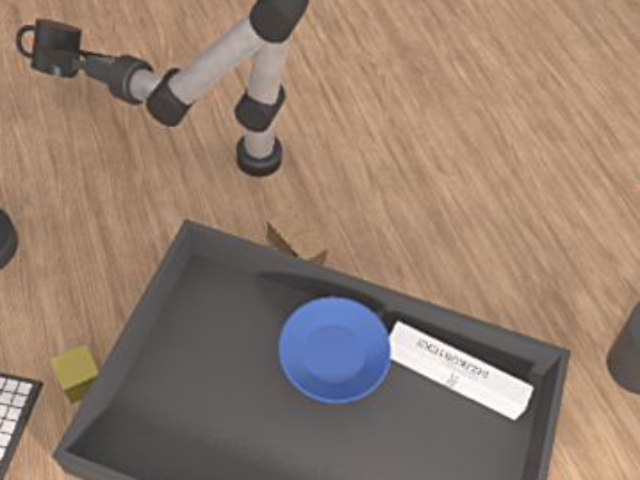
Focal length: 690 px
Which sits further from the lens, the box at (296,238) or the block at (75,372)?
box
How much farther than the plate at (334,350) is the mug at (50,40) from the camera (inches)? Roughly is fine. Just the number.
7
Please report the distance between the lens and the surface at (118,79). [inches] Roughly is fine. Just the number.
44
